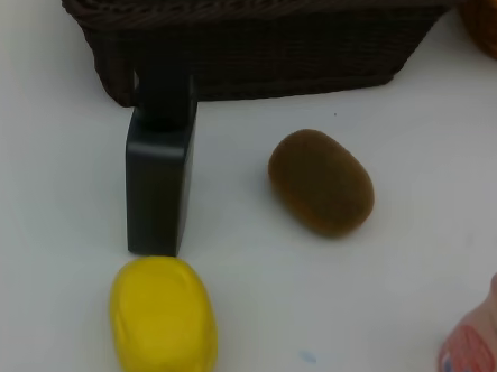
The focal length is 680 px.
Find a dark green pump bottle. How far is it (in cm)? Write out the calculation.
Pixel: (159, 179)
Edges: (126, 151), (192, 156)
Apparent size = sqrt((192 - 126)**2 + (156 - 151)**2) = 66 px
True size ~ 3.5 cm
Depth = focal length * true size / apparent size = 680 * 3.5 / 66 = 36.1 cm
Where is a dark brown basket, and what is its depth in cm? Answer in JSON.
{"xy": [258, 34], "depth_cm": 47.1}
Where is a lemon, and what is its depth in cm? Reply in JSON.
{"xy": [164, 327], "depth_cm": 36.3}
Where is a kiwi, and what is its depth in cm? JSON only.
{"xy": [322, 182], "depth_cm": 45.6}
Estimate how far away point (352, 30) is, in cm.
48.1
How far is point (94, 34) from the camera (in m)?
0.454
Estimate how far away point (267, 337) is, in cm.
40.8
